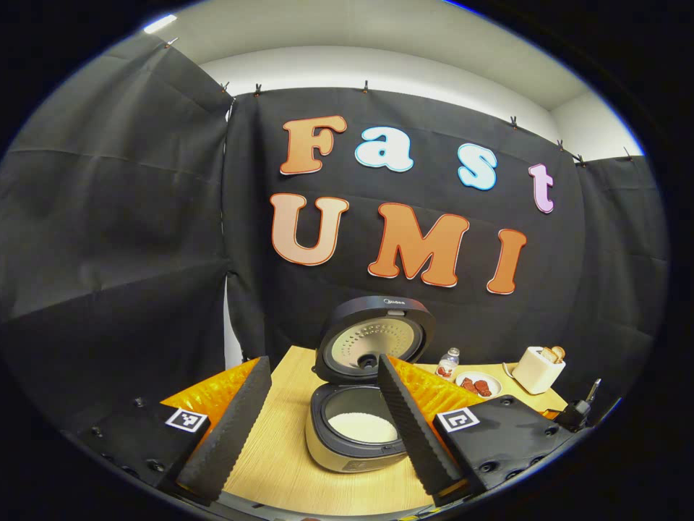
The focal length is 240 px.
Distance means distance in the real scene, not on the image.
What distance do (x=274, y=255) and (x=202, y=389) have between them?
3.044ft

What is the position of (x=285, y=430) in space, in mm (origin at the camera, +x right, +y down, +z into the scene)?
(-134, 475, 408)

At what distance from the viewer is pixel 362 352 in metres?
0.441

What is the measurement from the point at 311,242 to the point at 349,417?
71.4 centimetres

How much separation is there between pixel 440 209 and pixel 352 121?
0.556 metres

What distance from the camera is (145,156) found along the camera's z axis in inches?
17.24

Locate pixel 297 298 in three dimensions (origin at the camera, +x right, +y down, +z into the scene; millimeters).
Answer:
(-213, 188, 978)

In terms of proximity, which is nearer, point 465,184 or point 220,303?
point 465,184

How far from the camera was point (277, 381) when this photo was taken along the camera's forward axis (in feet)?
2.064

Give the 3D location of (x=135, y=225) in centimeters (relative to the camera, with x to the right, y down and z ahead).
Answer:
(-61.2, -12.5, 45.9)

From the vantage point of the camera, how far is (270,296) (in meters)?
1.037

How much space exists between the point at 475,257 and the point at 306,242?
69.6 centimetres

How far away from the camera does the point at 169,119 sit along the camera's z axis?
1.573 feet

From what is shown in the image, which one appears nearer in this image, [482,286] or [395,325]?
[395,325]

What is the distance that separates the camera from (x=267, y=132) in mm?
863

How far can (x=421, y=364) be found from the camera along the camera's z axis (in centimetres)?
86.4

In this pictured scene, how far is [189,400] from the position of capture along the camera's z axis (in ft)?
0.237

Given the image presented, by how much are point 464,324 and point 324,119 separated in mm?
1171

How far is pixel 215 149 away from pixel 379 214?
801mm

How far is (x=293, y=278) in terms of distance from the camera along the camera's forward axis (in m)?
0.965
